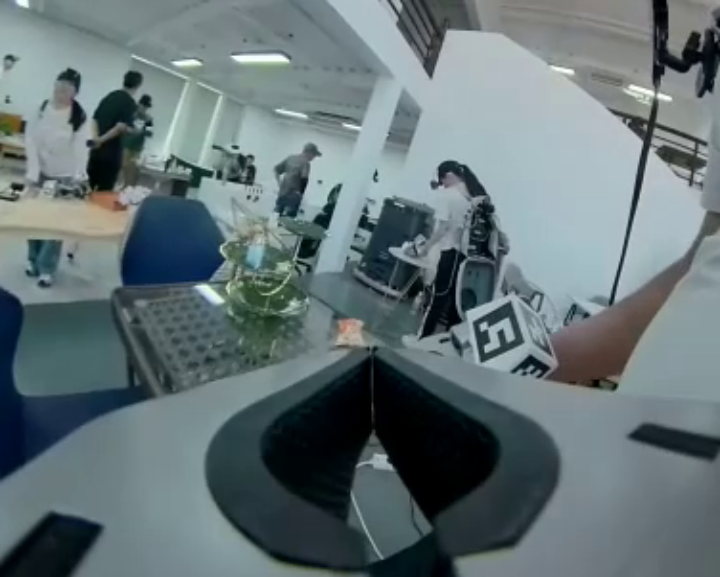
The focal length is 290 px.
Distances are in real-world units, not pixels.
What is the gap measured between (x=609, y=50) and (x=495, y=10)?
2.954 meters

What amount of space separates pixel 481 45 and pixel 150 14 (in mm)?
4938

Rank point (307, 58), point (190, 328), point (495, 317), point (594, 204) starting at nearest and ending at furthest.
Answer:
point (495, 317) < point (190, 328) < point (594, 204) < point (307, 58)

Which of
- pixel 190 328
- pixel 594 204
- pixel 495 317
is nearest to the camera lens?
pixel 495 317

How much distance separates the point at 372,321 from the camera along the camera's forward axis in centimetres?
269.2

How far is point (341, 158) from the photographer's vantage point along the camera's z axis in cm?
530.8

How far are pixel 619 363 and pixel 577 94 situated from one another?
3.924 meters

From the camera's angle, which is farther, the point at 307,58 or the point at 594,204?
the point at 307,58

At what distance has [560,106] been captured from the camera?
259.4 cm

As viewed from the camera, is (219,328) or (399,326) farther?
(399,326)

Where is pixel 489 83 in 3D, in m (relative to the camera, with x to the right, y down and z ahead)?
(1.721, -2.571, 2.918)

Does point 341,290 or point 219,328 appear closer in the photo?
point 219,328

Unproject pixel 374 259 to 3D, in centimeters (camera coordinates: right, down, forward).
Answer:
(16.7, -32.8, 336.3)

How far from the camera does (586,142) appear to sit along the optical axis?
101.19 inches

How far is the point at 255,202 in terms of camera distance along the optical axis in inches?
199.53

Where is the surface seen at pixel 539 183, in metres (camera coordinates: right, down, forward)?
(2.166, -1.161, 2.965)

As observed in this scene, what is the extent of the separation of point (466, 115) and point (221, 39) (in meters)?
3.908

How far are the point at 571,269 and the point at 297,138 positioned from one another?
5.438 metres

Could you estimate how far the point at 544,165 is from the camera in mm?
2880

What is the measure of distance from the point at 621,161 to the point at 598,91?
506.8 cm

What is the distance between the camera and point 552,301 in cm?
317.1

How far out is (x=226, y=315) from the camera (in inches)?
31.69

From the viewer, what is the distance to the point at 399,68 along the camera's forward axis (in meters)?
2.587
